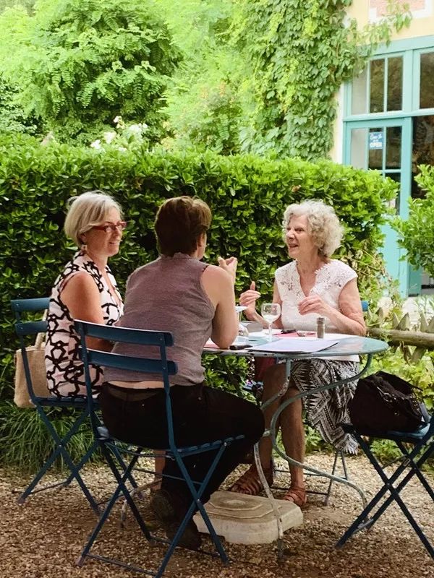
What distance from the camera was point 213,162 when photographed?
5625 mm

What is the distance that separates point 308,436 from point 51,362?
202 centimetres

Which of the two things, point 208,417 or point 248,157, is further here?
point 248,157

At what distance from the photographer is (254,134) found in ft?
44.4

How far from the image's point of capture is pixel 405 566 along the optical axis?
3.65 m

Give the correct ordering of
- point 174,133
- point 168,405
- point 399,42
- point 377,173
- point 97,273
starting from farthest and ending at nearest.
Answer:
point 174,133
point 399,42
point 377,173
point 97,273
point 168,405

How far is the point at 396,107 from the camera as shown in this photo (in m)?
12.1

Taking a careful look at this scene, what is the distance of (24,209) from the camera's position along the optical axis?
16.6 ft

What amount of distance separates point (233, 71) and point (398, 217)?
377 inches

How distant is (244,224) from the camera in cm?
586

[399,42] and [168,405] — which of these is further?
[399,42]

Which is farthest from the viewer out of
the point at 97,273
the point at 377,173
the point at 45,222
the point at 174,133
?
the point at 174,133

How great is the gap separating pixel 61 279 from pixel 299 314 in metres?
1.23

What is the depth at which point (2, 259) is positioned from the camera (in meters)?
5.07

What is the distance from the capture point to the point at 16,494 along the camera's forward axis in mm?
4617

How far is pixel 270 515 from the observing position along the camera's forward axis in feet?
12.9

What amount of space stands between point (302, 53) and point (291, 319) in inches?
350

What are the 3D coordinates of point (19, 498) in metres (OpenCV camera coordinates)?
(-0.98, 1.04, 4.53)

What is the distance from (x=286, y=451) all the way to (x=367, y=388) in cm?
84

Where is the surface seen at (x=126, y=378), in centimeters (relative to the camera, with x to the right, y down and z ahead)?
(-35, 35, 353)

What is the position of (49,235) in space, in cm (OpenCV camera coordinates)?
(-95, -30, 515)

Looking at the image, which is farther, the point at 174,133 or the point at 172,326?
the point at 174,133

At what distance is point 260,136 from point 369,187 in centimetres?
705
